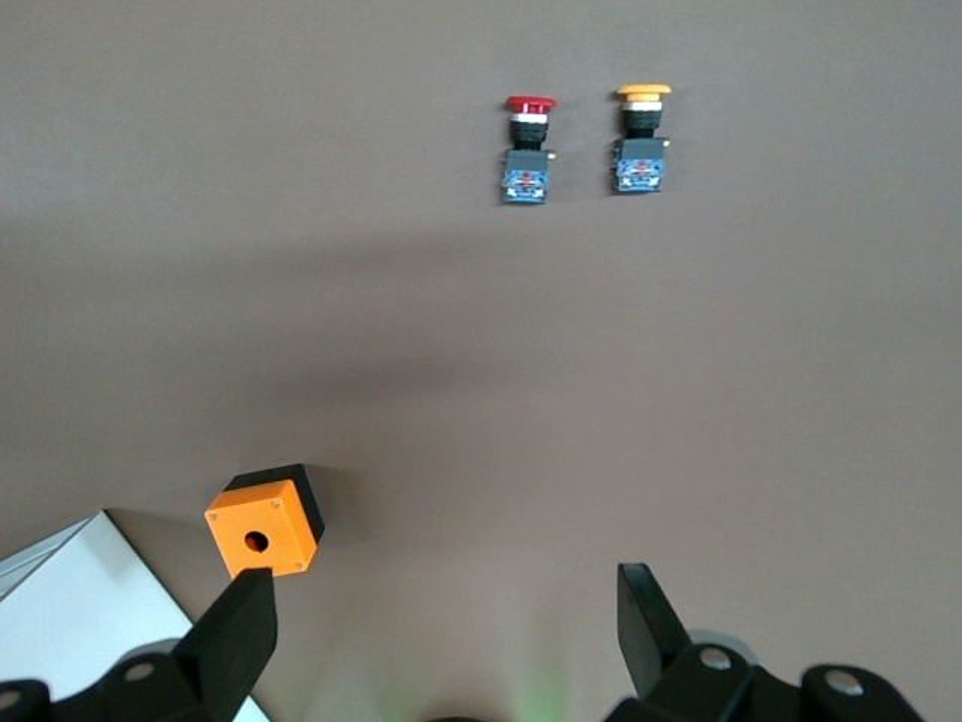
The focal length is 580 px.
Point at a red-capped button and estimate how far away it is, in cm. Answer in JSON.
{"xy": [525, 151], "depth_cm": 44.1}
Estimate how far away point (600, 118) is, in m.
0.456
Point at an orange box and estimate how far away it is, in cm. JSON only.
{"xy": [266, 522], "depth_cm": 50.7}
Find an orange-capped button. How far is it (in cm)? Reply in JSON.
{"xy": [644, 142], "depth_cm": 43.8}
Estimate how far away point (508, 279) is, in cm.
49.8
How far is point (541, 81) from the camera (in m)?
0.449
